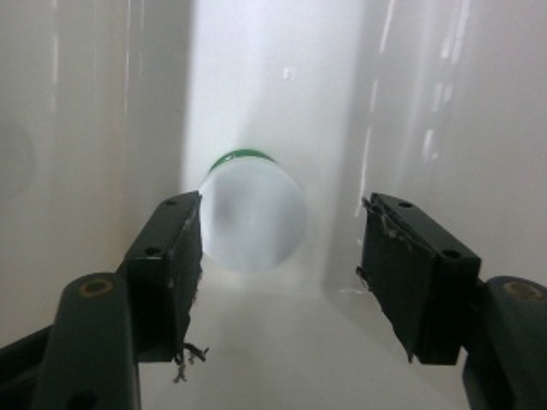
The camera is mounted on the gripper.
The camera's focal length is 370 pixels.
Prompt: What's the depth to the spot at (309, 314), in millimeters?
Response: 205 mm.

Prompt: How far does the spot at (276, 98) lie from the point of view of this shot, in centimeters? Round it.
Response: 18 cm.

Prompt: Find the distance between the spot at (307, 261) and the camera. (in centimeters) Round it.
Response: 20 cm.

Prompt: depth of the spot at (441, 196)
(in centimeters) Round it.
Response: 19 cm.

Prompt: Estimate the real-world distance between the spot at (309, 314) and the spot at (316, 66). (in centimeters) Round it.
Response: 13 cm.

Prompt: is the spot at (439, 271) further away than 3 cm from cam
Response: Yes.

